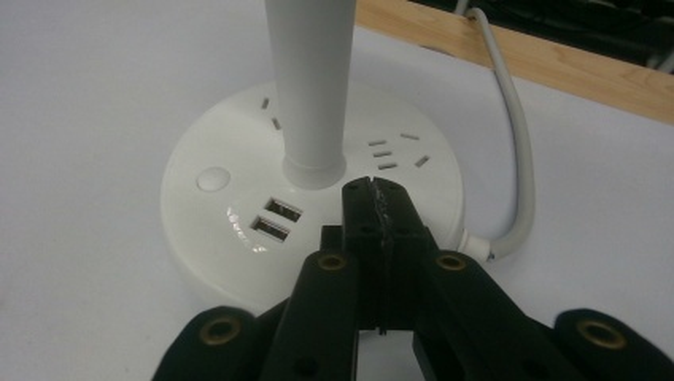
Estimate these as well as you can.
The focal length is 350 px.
Query: I need to know: is the spot at pixel <654, 38> nearer the camera than the spot at pixel <636, 345> is? (Y/N)
Result: N
Query: Point to the round button, then give the depth in millimeters. Answer 'None' if you can't see it.
Result: <212, 178>, 130 millimeters
Query: I'm checking: the spot at pixel <293, 219> further than 60 millimeters from the camera? (Y/N)
Result: Y
Query: At which pixel can you see a stem, and how far away, in millimeters? Answer 'None' if you can't see it.
Result: <309, 88>, 96 millimeters
